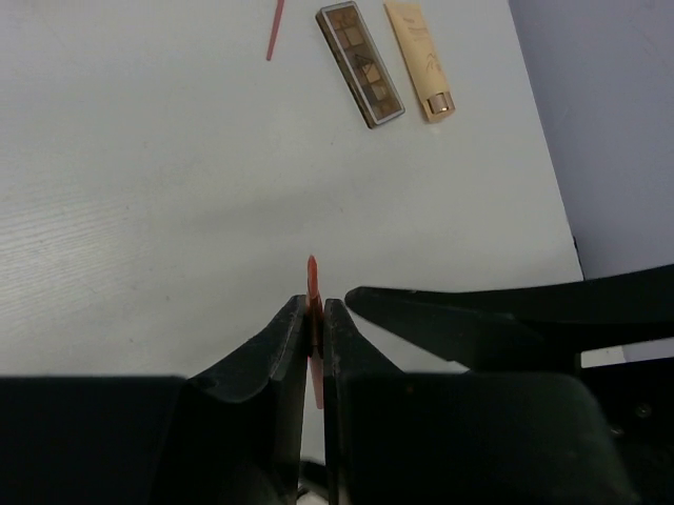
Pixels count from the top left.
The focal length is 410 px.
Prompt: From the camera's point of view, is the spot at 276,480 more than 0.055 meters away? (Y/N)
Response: Y.

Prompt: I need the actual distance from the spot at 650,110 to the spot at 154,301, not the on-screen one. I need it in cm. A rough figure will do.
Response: Measured in 3D, the distance from the spot at 650,110 to the spot at 154,301 is 66 centimeters.

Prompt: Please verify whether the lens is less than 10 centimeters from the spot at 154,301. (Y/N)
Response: N.

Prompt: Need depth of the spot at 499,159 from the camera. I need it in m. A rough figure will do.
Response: The z-distance from the camera to the spot at 499,159 is 0.55 meters.

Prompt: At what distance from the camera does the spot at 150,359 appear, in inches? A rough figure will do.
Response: The spot at 150,359 sits 12 inches from the camera.

